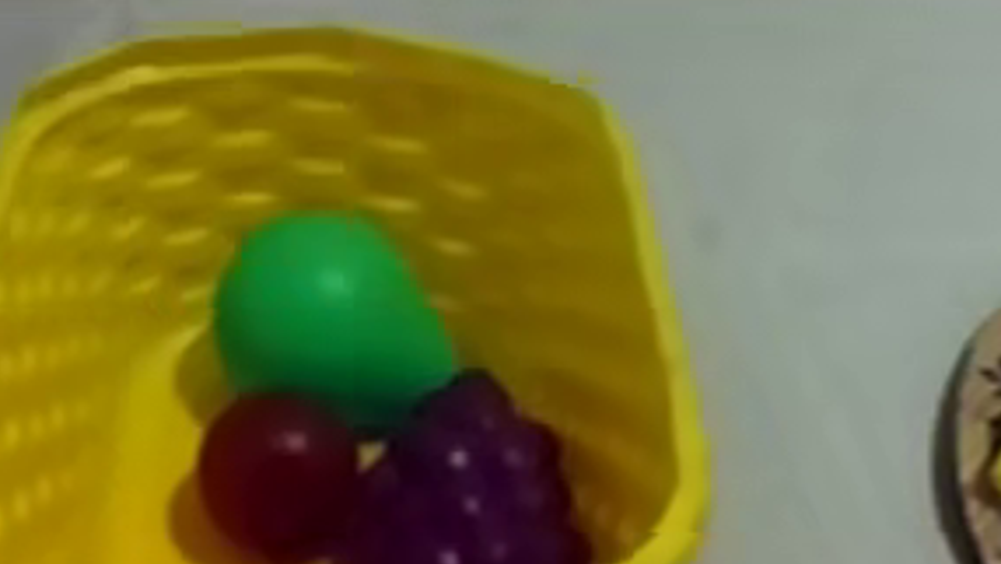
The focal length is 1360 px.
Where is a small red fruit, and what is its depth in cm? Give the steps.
Location: (274, 474)
Endpoints: (242, 560), (306, 401)
Size in pixels = √((306 − 242)² + (560 − 401)²) = 171 px
True size ≈ 4.9 cm
Distance from the camera = focal length × true size ÷ size in pixels = 1360 × 4.9 ÷ 171 = 39.0 cm
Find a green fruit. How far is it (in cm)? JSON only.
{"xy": [327, 310], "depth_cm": 39.7}
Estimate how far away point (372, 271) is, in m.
0.410
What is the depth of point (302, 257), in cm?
40.2
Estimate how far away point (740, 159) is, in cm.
53.4
